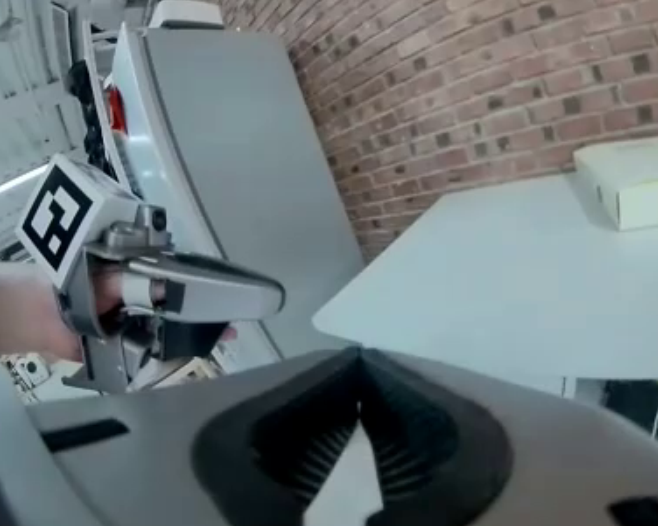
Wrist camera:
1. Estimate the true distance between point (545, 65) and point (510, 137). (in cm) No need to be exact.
21
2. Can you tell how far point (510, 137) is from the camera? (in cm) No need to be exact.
54
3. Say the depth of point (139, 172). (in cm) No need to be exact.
77
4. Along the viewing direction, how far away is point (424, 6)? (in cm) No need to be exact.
47
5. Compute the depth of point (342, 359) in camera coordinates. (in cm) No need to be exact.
11
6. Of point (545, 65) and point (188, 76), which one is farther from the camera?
point (188, 76)
